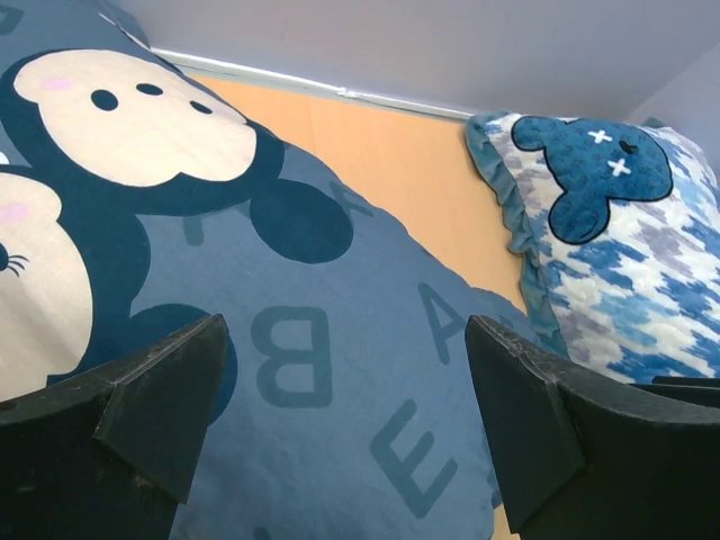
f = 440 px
### Report the depth value at the surface at (x=667, y=172). Roughly is fine.
584 millimetres

### Along the viewing direction, how far away is the surface at (x=546, y=268)? Roughly is fine.
588 millimetres

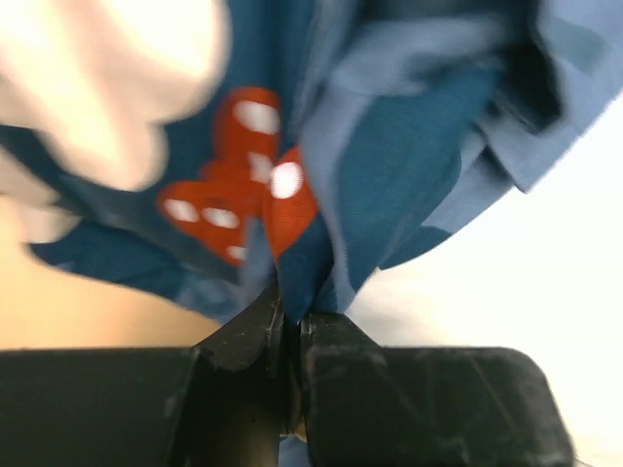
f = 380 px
### Report the depth value at the surface at (x=72, y=243). Roughly is fine.
242 millimetres

### Along the viewing direction, how far away is the surface at (x=28, y=337)? Roughly is fine.
251 millimetres

